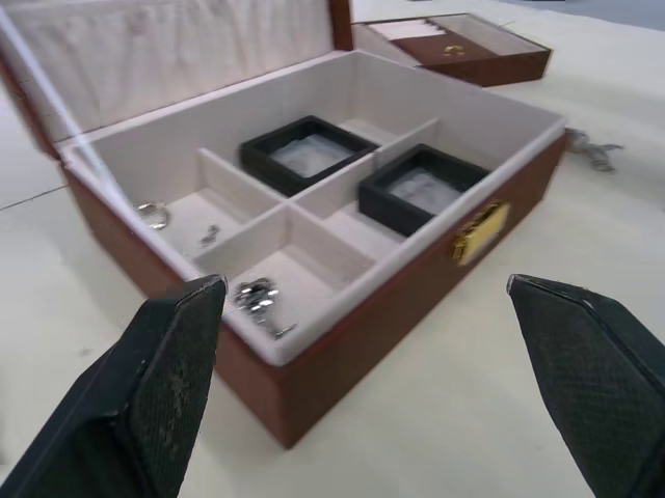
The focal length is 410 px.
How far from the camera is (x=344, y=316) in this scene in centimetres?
13.8

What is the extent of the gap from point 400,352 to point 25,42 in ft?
0.77

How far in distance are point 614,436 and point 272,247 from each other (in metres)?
0.17

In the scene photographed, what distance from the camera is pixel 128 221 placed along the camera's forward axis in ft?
0.54

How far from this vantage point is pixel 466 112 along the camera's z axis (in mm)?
264

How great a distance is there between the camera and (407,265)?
157mm

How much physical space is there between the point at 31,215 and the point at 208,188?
0.11m

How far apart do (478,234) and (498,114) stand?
0.371 ft

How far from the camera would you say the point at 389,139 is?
0.31m

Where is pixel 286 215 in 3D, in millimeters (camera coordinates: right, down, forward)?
(-25, -17, 216)

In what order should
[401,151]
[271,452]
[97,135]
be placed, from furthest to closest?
[401,151] → [97,135] → [271,452]

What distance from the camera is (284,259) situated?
212 mm

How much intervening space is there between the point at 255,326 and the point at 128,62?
19.2 cm

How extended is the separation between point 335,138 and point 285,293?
13.5 centimetres

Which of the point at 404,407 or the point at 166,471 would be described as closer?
the point at 166,471

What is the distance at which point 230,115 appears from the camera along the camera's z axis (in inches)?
10.41

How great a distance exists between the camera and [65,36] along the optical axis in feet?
0.69

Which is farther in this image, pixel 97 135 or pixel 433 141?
pixel 433 141

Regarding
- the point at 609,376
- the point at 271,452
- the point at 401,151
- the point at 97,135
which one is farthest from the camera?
the point at 401,151

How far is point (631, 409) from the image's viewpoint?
6.1 cm

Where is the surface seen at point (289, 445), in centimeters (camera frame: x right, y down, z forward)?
(-1.6, 7.1, 14.7)

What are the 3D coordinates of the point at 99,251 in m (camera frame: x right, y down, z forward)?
(-0.129, 0.002, 0.225)

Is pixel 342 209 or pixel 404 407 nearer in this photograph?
pixel 404 407
